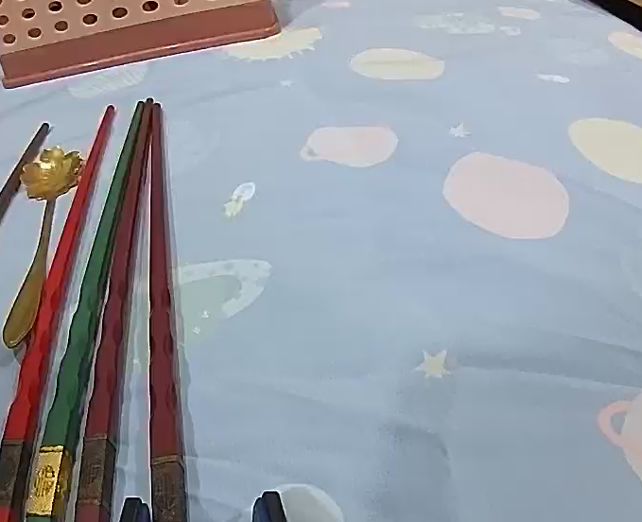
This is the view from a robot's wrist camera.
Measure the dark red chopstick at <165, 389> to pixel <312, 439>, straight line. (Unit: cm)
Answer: around 4 cm
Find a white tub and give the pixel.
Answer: no white tub in view
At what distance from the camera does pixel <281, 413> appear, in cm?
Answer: around 14 cm
